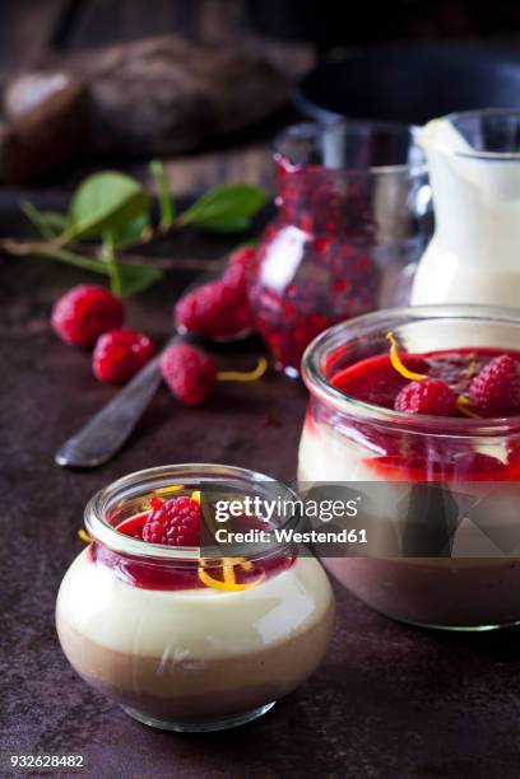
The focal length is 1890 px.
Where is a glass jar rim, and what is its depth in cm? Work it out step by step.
Pixel: (163, 481)
Endpoints: (84, 519), (296, 494)
Size in pixels = √((296 − 84)² + (519 − 494)²) = 213 px
Real size ≈ 6.9 cm
Distance = focal length × real size ÷ size in pixels = 1890 × 6.9 ÷ 213 = 61.2 cm
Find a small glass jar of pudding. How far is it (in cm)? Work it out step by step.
Pixel: (189, 605)
Endpoints: (87, 521), (293, 689)
Size in pixels = √((293 − 87)² + (689 − 521)²) = 266 px
Real size ≈ 8.2 cm
Distance = focal length × real size ÷ size in pixels = 1890 × 8.2 ÷ 266 = 58.3 cm
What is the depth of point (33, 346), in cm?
90.4
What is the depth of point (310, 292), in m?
0.826
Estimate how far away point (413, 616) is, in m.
0.639
